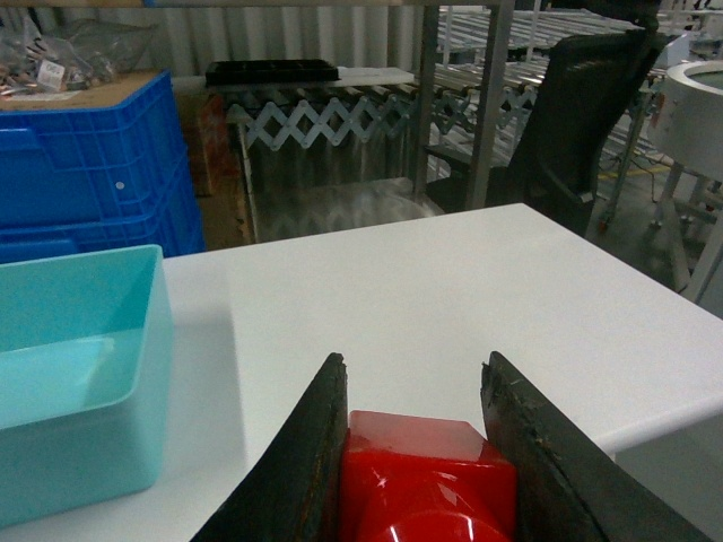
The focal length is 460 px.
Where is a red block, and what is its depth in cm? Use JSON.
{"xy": [424, 480], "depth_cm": 7.3}
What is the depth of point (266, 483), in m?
0.066
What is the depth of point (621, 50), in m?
1.143
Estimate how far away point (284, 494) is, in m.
0.064
